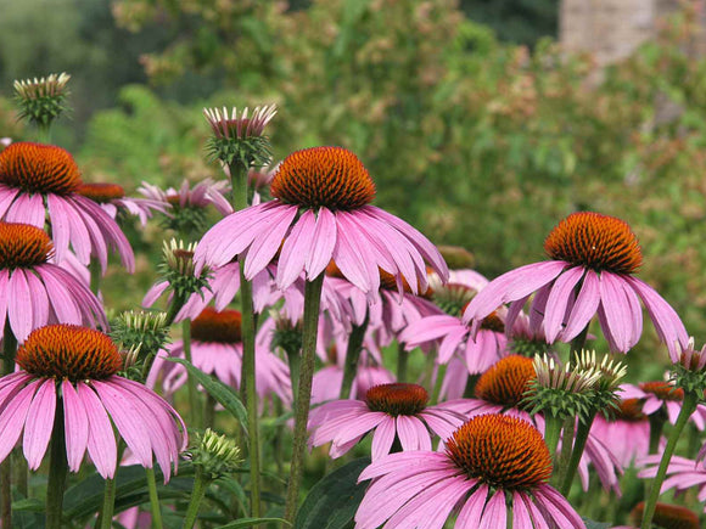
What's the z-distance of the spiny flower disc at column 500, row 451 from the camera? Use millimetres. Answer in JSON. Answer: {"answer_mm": 470}
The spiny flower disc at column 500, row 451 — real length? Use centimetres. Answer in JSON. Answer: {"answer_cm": 3}
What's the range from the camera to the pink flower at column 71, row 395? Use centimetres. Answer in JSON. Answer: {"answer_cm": 47}
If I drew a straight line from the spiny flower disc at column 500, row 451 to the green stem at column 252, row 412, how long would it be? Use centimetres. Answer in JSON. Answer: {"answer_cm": 9}
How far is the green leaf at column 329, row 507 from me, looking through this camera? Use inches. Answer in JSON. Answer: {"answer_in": 21}
